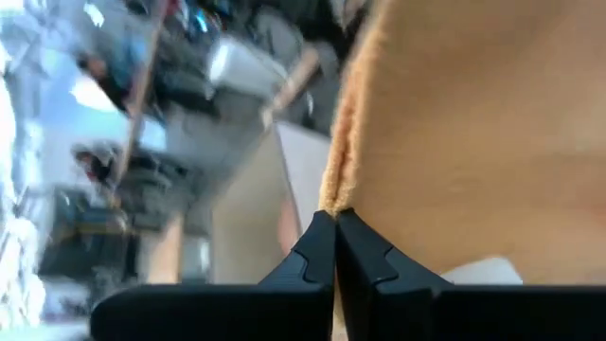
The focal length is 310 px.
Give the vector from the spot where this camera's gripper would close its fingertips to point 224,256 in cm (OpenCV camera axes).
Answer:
(-16.7, 14.2, 48.4)

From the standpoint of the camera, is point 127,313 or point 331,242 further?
point 331,242

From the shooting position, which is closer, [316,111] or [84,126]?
[316,111]

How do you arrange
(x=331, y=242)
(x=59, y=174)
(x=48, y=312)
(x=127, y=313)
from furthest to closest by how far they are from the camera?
(x=59, y=174)
(x=48, y=312)
(x=331, y=242)
(x=127, y=313)

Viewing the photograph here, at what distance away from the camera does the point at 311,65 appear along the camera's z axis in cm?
83.0

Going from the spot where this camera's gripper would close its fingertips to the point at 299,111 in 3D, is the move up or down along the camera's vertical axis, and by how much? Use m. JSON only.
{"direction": "up", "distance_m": 0.171}

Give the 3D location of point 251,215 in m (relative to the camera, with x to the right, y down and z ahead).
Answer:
(-0.120, 0.093, 0.680)

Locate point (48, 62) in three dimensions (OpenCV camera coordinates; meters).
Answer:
(-2.950, -1.279, 3.482)

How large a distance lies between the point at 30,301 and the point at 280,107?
3.025 metres

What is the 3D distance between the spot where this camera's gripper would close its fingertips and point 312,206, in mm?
303

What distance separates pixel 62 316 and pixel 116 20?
10.297ft

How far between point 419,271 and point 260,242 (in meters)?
0.629

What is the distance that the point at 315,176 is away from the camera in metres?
0.460

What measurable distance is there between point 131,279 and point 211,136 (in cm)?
201.6

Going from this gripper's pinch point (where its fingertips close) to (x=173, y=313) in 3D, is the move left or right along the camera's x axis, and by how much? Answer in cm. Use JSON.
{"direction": "left", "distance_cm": 2.5}

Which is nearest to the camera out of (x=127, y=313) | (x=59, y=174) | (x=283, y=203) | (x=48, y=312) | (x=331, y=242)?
(x=127, y=313)

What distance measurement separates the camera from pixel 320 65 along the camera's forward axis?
0.780m

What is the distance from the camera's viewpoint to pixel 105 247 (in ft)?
8.621

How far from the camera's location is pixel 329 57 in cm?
74.4

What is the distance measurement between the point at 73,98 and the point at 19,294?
2204 mm

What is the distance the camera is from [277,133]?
48.0 centimetres

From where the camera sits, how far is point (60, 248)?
2476mm

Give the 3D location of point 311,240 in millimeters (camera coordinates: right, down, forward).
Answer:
(2, 17, 78)

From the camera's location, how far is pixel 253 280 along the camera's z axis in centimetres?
59.6

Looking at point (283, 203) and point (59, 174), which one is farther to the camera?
point (59, 174)

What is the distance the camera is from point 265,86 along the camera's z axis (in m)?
2.926
